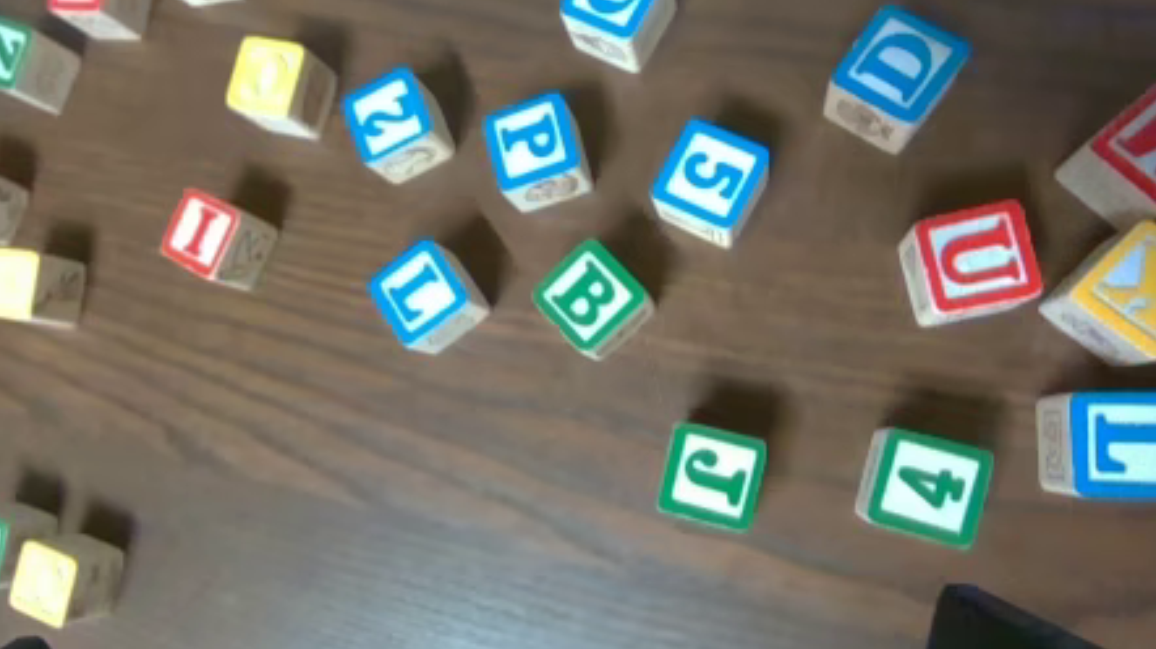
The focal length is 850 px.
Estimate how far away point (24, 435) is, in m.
0.403
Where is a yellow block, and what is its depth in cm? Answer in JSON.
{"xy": [270, 58], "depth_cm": 33.9}
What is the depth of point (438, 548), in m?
0.335
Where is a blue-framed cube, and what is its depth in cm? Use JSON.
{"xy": [712, 181], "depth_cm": 28.2}
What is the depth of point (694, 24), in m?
0.319
